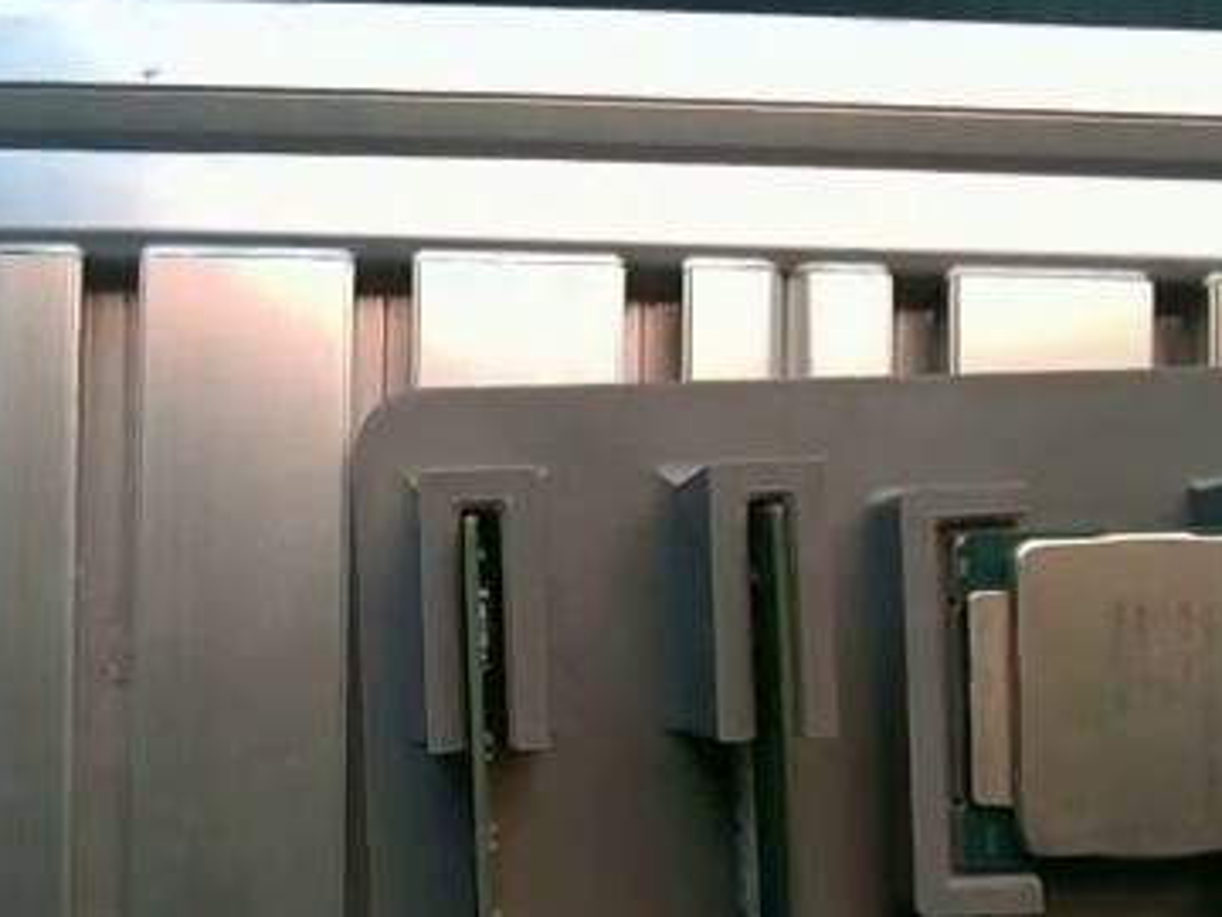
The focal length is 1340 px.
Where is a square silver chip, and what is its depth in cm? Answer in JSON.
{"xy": [1149, 636], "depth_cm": 17.7}
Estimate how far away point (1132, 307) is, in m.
0.20
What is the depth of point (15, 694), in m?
0.20
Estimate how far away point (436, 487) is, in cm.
16.8
